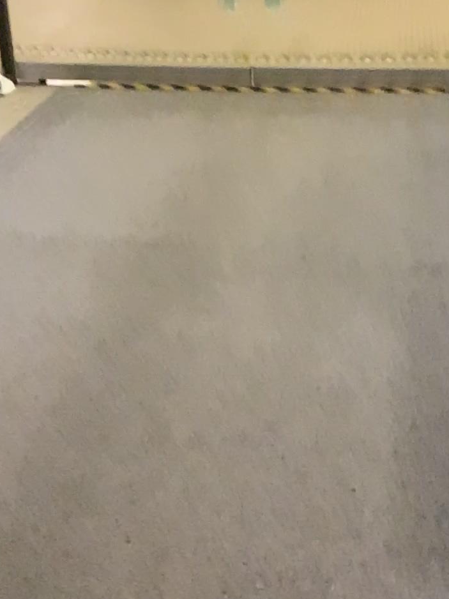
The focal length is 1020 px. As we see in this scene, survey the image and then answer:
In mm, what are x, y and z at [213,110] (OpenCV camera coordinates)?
(-55, -923, 4942)

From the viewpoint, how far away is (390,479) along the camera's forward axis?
2342 millimetres

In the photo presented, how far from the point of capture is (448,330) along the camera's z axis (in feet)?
9.62

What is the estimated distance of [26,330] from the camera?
3.04 metres

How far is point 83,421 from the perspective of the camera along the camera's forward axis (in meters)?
2.61

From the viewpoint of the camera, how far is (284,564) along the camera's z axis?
2109 millimetres

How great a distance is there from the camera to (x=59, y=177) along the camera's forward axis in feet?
13.9

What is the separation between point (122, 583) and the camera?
2071mm

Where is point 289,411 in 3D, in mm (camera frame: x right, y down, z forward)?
(168, 289, 2611)

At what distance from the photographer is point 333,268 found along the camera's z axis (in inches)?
132

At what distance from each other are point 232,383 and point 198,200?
1345 millimetres

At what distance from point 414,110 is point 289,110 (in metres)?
0.60

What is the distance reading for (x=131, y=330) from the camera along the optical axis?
3.03 metres

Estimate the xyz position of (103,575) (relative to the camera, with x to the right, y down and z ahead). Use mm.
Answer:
(-249, 565, 2097)
